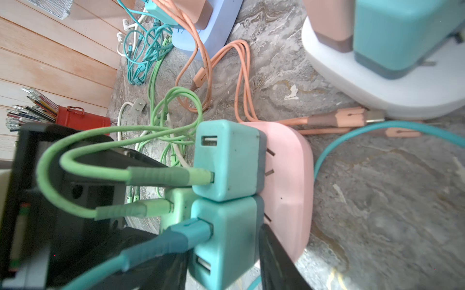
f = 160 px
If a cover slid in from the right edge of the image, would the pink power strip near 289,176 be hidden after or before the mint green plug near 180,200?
before
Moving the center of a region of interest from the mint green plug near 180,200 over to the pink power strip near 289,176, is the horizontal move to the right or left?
right
